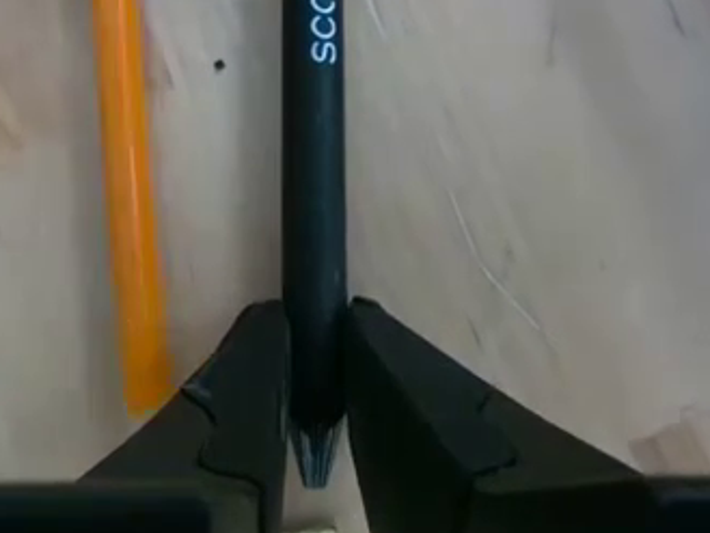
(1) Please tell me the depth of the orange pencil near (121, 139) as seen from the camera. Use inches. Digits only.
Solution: 4.2
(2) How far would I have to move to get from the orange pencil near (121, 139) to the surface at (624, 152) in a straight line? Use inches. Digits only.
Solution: 3.2
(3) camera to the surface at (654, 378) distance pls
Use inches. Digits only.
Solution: 4.7
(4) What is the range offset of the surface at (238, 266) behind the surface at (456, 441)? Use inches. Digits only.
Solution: 1.7
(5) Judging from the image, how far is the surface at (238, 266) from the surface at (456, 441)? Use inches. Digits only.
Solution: 2.1
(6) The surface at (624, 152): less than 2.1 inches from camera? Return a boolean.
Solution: false
